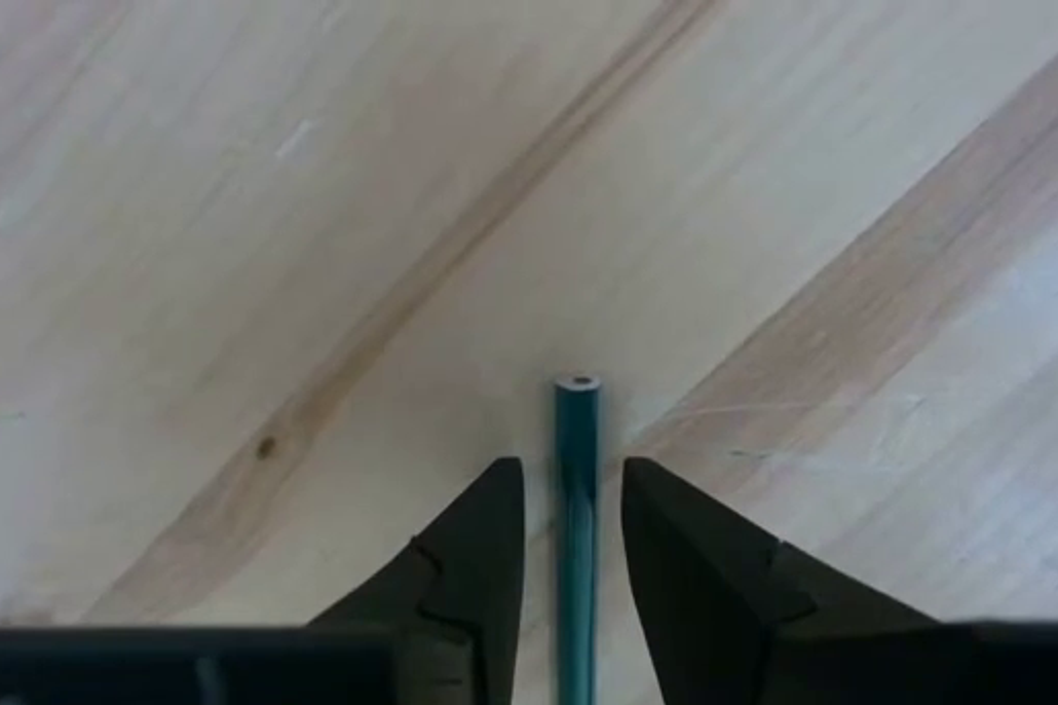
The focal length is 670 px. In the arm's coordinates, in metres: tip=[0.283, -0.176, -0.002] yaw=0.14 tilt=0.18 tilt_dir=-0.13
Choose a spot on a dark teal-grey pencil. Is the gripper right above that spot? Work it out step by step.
Dark teal-grey pencil: at (576, 444)
Going straight down, the gripper lands at: (565, 465)
Gap right in the picture ≈ 0.003 m
Gap up in the picture ≈ 0.004 m
Picture right, in the arm's axes = (cos(yaw), sin(yaw)) = (cos(0.14), sin(0.14)) = (0.990, 0.140)
Picture up, in the arm's axes = (-sin(yaw), cos(yaw)) = (-0.140, 0.990)
Move = gap right · picture right + gap up · picture up = 0.003 · (0.990, 0.140) + 0.004 · (-0.140, 0.990) = (0.002, 0.004) m
Target = tip + move = (0.283, -0.176) + (0.002, 0.004) = (0.285, -0.172) m
Length of the move = √(0.002² + 0.004²) = 0.004 m
Lined up (within 0.02 m)? 0.004 < 0.02, so yes
